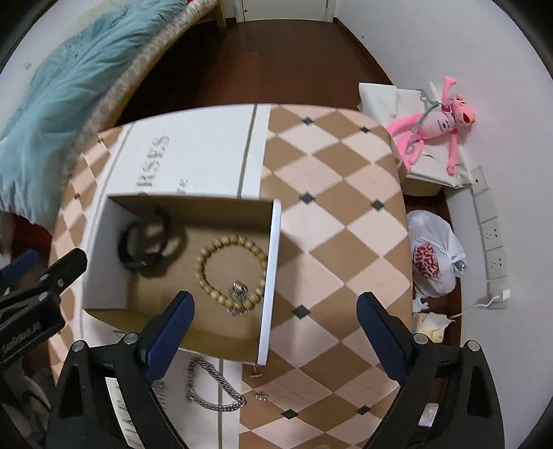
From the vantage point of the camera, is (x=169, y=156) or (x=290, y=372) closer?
(x=290, y=372)

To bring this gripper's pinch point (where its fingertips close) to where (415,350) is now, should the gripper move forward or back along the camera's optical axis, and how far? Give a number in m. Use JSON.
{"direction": "back", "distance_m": 0.070}

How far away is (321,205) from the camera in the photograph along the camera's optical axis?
0.753ft

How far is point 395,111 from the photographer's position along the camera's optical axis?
1.933 ft

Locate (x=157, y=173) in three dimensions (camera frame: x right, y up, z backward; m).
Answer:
(-0.159, 0.083, -0.250)

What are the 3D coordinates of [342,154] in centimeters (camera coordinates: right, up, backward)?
(8.6, 10.2, -24.7)

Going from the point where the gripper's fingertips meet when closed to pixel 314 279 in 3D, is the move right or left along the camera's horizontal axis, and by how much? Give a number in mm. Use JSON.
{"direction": "right", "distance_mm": 39}

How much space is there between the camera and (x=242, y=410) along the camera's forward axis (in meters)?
0.171

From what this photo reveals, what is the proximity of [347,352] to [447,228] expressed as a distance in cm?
59.1

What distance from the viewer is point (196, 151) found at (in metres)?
0.256

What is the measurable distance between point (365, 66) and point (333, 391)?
5.311 ft

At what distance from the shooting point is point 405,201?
67.0cm

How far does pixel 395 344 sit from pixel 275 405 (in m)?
0.181

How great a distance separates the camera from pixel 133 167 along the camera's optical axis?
25.6 cm

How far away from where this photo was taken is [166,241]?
0.647ft

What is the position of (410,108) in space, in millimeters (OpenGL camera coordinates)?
(513, 477, -576)

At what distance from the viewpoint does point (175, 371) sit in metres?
0.183

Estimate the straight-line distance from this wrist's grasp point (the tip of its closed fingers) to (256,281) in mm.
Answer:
79

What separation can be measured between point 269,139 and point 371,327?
244 mm

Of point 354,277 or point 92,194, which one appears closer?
point 354,277

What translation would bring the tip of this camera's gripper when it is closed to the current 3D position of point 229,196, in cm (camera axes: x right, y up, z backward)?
(-3.6, 6.6, -3.0)

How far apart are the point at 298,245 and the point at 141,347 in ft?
0.582

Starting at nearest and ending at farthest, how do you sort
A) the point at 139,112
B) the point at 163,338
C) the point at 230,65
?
the point at 163,338 < the point at 139,112 < the point at 230,65

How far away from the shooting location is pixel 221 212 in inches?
7.39

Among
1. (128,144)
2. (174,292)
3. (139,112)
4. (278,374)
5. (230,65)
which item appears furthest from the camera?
(230,65)

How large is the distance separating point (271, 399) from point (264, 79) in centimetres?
127.2

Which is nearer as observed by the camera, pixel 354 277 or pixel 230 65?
pixel 354 277
